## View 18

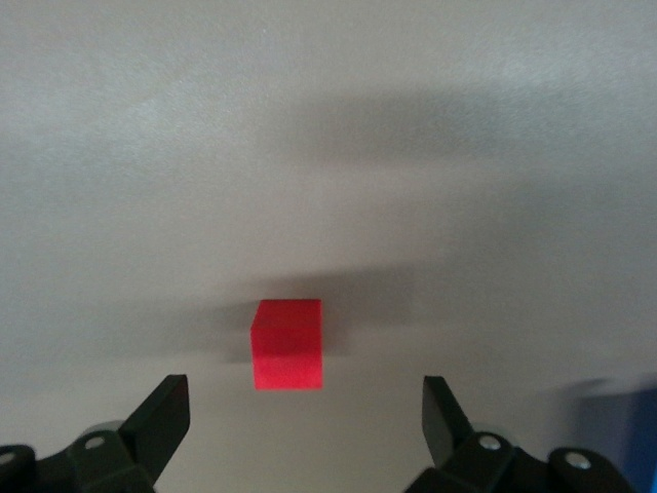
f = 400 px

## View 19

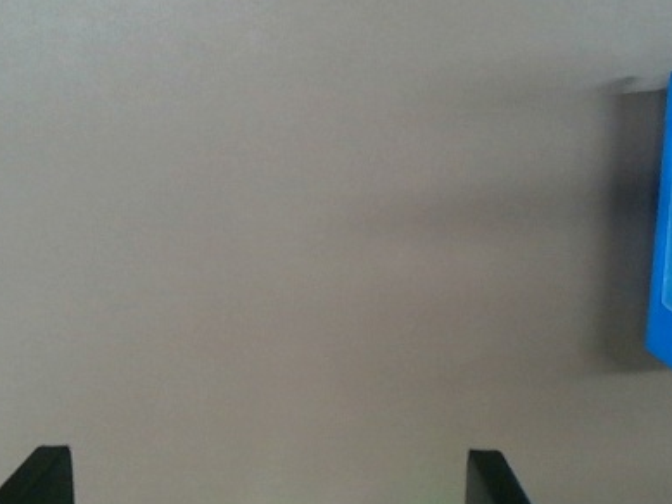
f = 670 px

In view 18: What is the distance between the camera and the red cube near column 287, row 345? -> 0.188 metres
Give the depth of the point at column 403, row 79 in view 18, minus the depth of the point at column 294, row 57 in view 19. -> -0.368 metres
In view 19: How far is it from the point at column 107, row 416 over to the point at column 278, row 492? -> 0.191 metres
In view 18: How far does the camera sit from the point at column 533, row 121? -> 0.196 metres
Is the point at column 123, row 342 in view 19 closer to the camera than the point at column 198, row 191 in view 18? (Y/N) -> N
